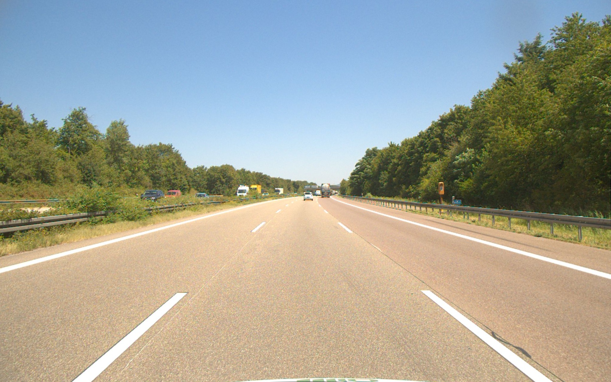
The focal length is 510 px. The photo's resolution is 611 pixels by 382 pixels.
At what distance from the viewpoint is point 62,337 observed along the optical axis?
5.33 m

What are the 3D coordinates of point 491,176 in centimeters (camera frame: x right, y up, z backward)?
(1340, 77, -3796)

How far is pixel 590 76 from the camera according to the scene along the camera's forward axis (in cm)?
2503

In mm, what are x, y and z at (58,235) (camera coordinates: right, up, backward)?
(-7785, -1409, -15890)

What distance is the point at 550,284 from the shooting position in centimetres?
875

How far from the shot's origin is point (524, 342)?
528 centimetres

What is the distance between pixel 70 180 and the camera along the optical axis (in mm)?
69904

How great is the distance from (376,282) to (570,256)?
259 inches

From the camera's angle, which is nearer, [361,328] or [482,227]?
[361,328]

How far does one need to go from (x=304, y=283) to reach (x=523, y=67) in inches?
1249

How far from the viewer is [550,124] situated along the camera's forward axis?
105ft

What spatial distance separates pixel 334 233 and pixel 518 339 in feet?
45.3

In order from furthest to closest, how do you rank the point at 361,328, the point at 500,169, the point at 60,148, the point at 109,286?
the point at 60,148, the point at 500,169, the point at 109,286, the point at 361,328

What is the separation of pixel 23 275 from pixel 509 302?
8249 millimetres

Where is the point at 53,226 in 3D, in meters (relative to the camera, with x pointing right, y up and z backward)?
(-8.50, -1.23, -17.01)

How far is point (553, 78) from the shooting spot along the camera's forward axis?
32.5 metres

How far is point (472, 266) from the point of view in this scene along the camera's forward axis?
10.8 meters

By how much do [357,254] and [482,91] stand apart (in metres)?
46.0

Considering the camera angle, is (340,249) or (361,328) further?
(340,249)

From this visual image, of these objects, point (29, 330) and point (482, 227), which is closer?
point (29, 330)

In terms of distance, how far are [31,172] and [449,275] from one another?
6105 cm

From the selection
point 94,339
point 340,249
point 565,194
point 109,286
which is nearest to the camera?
point 94,339

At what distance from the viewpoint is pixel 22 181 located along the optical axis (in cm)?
5834
